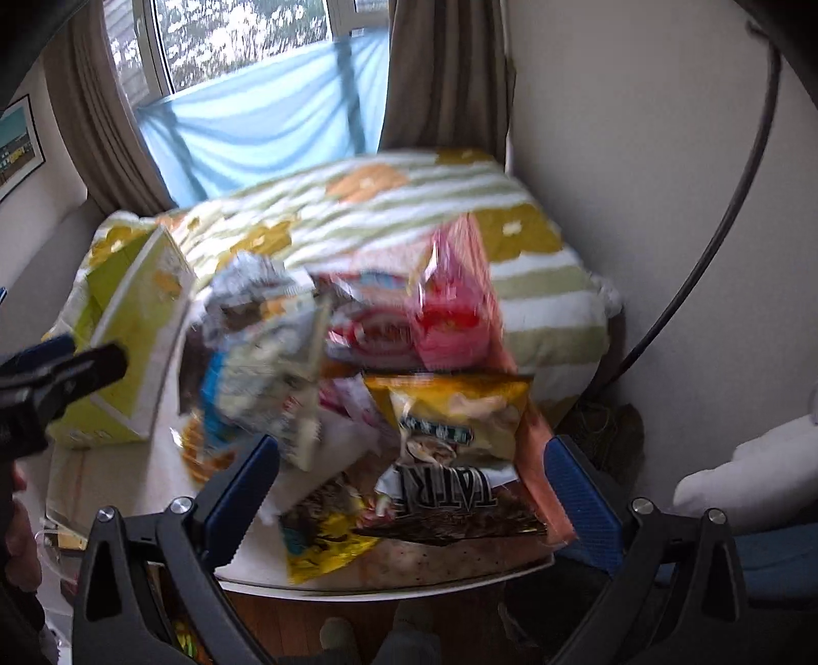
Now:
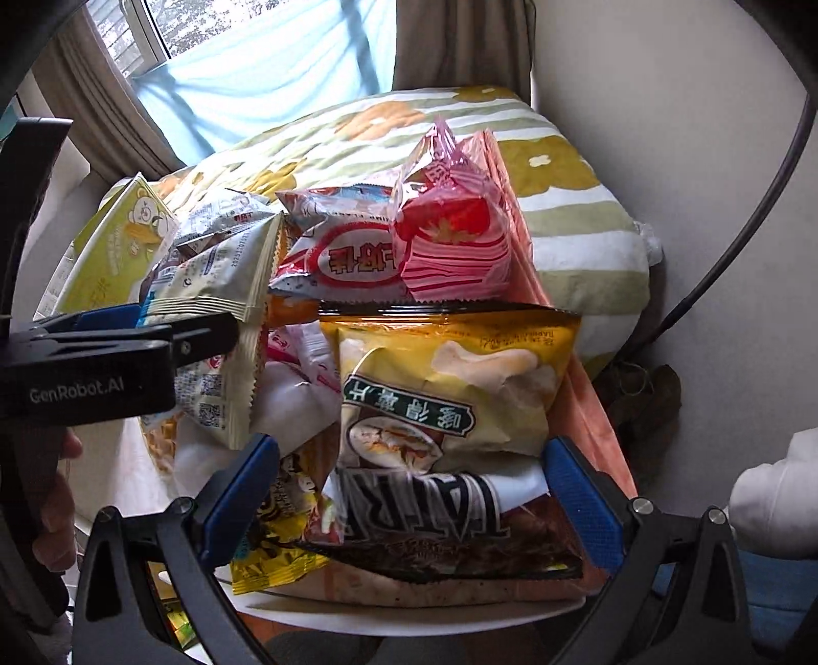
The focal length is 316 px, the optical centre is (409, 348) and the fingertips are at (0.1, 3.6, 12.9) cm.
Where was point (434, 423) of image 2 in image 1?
[451, 439]
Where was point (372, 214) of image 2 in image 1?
[392, 302]
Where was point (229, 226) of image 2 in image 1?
[260, 291]
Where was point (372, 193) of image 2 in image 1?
[385, 280]
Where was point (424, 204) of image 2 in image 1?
[437, 309]
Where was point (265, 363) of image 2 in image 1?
[319, 408]
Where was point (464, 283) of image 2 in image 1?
[459, 356]
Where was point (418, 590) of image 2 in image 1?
[432, 568]
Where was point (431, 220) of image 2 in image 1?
[441, 318]
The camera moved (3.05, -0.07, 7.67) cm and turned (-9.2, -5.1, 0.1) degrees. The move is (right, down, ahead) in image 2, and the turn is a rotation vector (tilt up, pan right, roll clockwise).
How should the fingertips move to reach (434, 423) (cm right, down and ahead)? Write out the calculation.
Match in image 1: (451, 439)
Lens distortion: small
With the camera's turn undone = (451, 439) rotated by (9.2, 5.1, -0.1) degrees = (478, 387)
Disparity in x = 478 - 434 = 44 px
Pixels from centre = 478 - 409 = 69 px
Depth = (focal length · move right - pixels from centre · move ahead) / disparity = (316 · 3.05 - 69 · 7.67) / 44 = (963.8 - 529.23) / 44 = 434.57 / 44 = 9.9 cm
Right of the camera = (x - centre x) · depth / focal length = (434 - 409) · 9.9 / 316 = 0.8 cm
Down from the camera = (y - centre y) · depth / focal length = (423 - 348) · 9.9 / 316 = 2.3 cm
From the fingertips = (right, down, depth) - fingertips = (0.8, 2.3, 9.9) - (0.1, 3.6, 12.9) = (0.7, -1.3, -3.0) cm
Is that point where the fingertips would close? no
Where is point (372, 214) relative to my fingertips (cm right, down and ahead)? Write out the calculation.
Match in image 1: (392, 302)
Lens distortion: small
With the camera's turn undone = (392, 302) rotated by (9.2, 5.1, -0.1) degrees = (420, 249)
Disparity in x = 420 - 372 = 48 px
Pixels from centre = 420 - 409 = 11 px
Depth = (focal length · move right - pixels from centre · move ahead) / disparity = (316 · 3.05 - 11 · 7.67) / 48 = (963.8 - 84.37) / 48 = 879.43 / 48 = 18.3 cm
Right of the camera ≈ -2.3 cm
Down from the camera ≈ -8.4 cm
From the fingertips = (right, down, depth) - fingertips = (-2.3, -8.4, 18.3) - (0.1, 3.6, 12.9) = (-2.4, -12.0, 5.4) cm
Is that point where the fingertips would close? no
